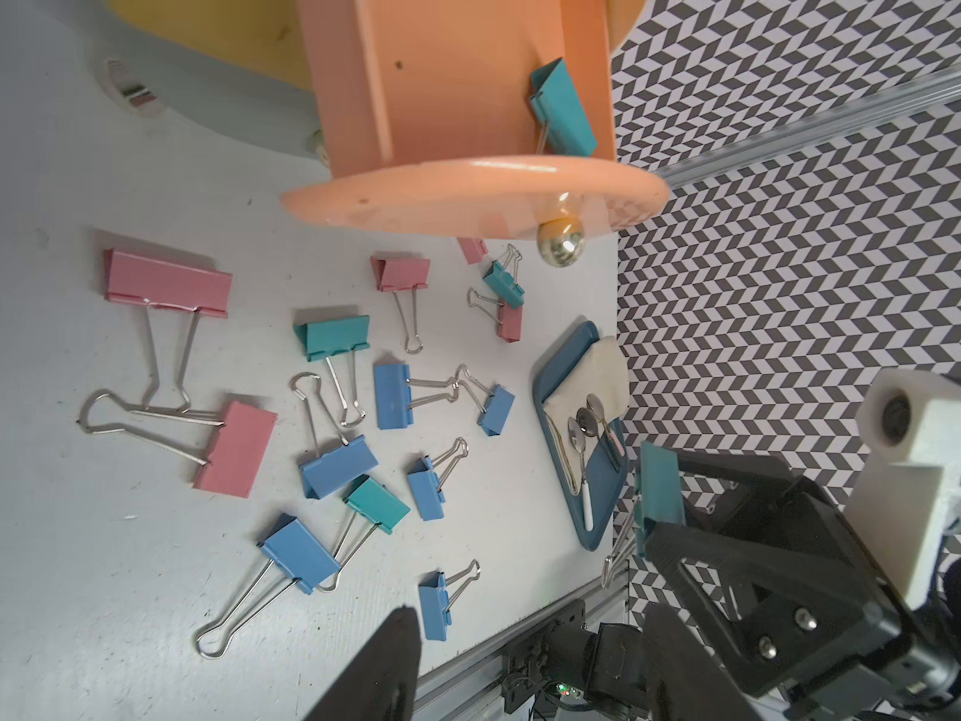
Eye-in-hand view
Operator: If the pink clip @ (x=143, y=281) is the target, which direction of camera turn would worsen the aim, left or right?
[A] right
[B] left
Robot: A
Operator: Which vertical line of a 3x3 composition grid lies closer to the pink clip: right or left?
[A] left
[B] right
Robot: A
